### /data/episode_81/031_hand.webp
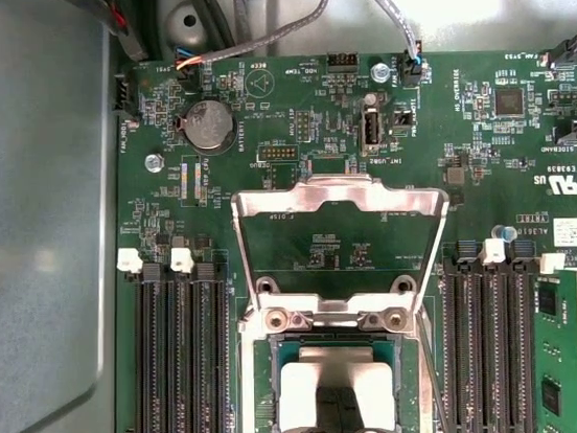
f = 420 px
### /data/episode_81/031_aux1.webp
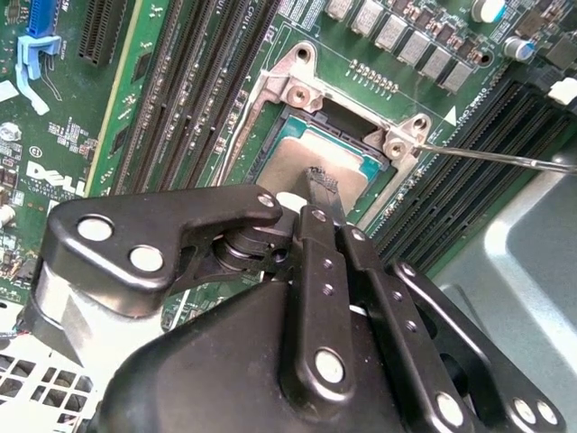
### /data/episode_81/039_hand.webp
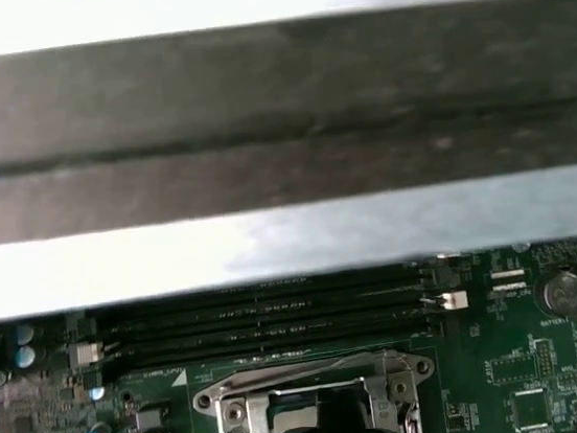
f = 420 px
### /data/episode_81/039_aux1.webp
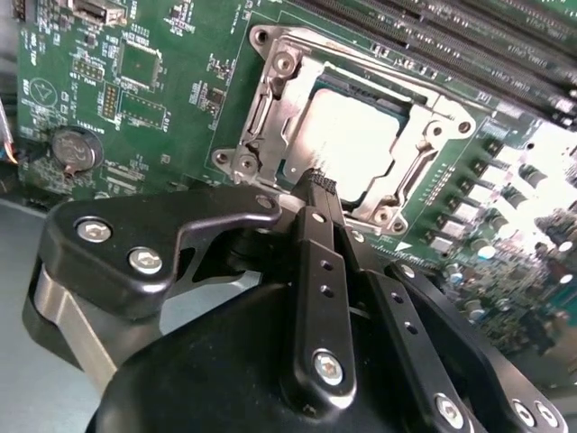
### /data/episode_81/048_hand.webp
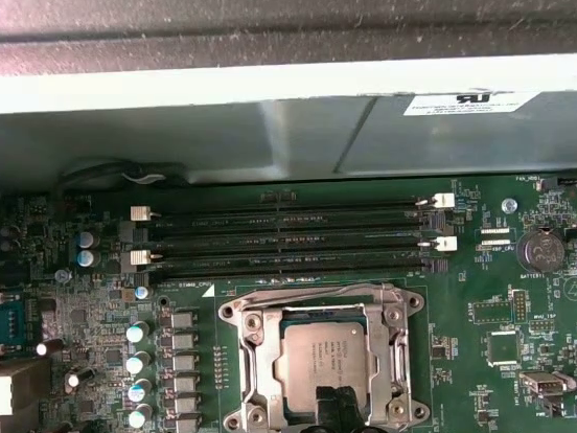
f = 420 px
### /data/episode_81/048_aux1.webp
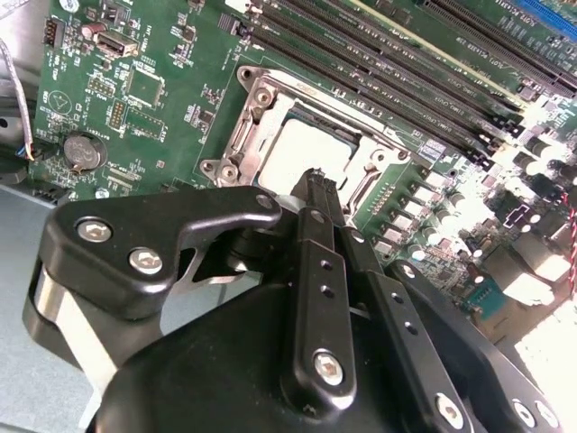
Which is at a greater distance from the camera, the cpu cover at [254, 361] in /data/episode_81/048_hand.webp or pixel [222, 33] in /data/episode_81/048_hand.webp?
The cpu cover at [254, 361] in /data/episode_81/048_hand.webp
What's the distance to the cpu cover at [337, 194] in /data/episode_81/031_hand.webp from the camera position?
4.6 inches
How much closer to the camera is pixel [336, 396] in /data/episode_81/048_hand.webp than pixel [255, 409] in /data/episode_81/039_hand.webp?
0.9 inches
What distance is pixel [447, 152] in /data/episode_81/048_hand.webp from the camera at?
6.5 inches
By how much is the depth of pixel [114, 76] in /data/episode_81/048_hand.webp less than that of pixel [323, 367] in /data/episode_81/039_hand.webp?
4.3 inches
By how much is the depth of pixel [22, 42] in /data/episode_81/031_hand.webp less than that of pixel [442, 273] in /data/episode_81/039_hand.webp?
1.4 inches
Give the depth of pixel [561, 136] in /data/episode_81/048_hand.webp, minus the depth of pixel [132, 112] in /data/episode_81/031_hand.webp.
-1.3 inches
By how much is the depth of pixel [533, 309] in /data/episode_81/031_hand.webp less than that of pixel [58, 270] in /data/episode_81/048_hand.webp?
2.2 inches
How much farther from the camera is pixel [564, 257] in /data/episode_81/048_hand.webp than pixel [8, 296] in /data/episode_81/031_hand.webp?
3.5 inches
